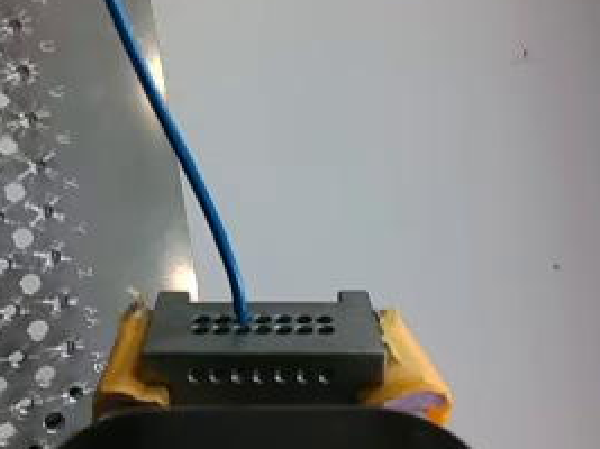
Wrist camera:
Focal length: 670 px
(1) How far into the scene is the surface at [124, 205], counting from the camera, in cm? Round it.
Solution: about 30 cm
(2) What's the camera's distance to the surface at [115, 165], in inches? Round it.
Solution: about 12 in
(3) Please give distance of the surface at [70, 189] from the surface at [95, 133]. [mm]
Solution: about 27 mm
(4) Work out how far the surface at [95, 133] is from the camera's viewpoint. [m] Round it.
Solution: about 0.30 m
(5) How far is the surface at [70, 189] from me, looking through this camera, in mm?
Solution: about 290 mm
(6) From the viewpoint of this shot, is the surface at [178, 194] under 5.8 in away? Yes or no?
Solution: no
